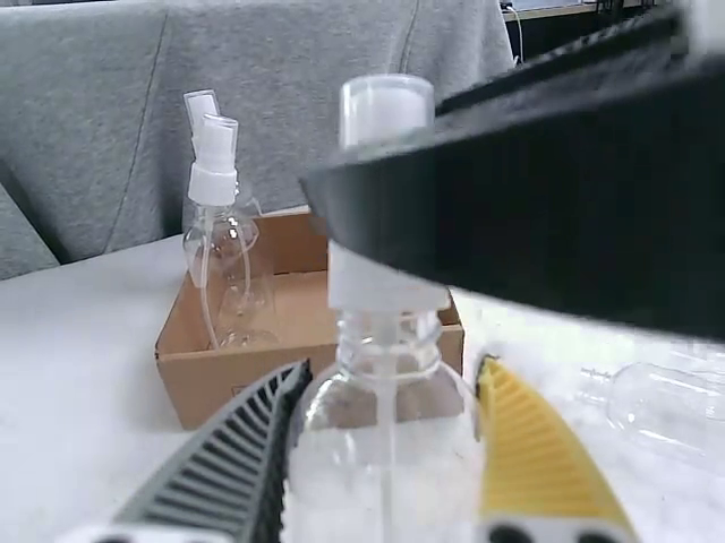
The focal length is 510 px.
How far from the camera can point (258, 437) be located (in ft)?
0.312

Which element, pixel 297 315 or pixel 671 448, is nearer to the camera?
pixel 671 448

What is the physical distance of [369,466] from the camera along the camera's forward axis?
0.105 meters

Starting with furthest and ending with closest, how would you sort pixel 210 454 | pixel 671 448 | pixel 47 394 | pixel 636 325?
pixel 47 394 > pixel 671 448 > pixel 210 454 > pixel 636 325

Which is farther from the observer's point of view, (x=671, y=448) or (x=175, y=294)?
(x=175, y=294)

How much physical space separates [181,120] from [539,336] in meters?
0.331

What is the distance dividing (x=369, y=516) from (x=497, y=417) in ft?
0.111

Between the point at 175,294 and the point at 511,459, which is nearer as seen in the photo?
the point at 511,459

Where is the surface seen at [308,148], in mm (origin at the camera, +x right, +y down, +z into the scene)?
(-53, -119, 484)

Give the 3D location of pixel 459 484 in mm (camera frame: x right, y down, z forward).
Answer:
(19, 43, 105)

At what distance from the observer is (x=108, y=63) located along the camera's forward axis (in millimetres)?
386

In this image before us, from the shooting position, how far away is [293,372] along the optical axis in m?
0.118

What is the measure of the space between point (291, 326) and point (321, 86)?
21.6 cm

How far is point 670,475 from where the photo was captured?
0.769 feet

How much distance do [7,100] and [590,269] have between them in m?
0.450

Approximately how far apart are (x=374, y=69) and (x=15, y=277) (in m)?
0.368

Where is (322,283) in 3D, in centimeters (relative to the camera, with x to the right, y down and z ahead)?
(-3.6, 0.8, 43.5)

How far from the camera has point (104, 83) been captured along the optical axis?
392 millimetres

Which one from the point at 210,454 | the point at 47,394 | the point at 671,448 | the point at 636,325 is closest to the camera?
the point at 636,325

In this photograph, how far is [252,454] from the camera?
9.1 centimetres

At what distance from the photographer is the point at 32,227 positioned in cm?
43.5

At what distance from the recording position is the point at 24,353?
14.73 inches

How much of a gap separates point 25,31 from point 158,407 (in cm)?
27.9
